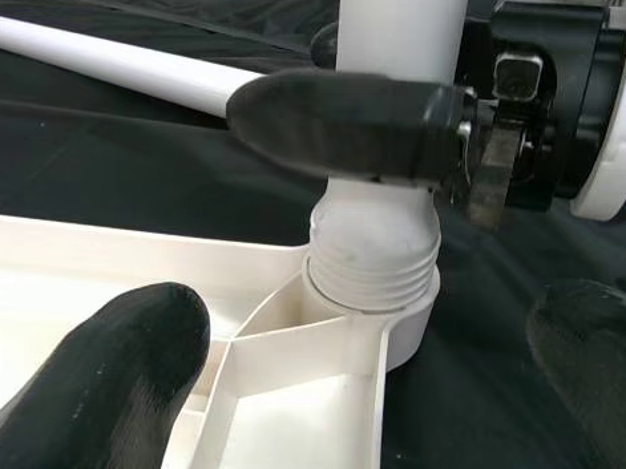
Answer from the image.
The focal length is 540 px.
Prompt: Depth-wise, which is further back, the point at (515,11) or the point at (338,368)? Reply in plain English.
Response: Comparing the point at (515,11) with the point at (338,368), the object at greater depth is the point at (338,368).

Prompt: Need to know if the point at (302,133) is further from the camera than the point at (402,296).
Response: no

Prompt: I'd like the distance from the camera to the point at (165,336). Reply in plain English.
Response: The distance between the lens and the point at (165,336) is 8.1 cm.

Prompt: How far off is the point at (340,441) from whoever took this picture? Reply in plain English.
Response: In camera coordinates, the point at (340,441) has a depth of 17.4 cm.

Prompt: Estimate depth: the point at (484,460). Reply in plain English.
Response: The camera sees the point at (484,460) at a depth of 18.1 cm.

Prompt: Calculate the distance from the point at (165,336) to the point at (402,296). Reply in plain English.
Response: distance from the point at (165,336) to the point at (402,296) is roughly 11.9 cm

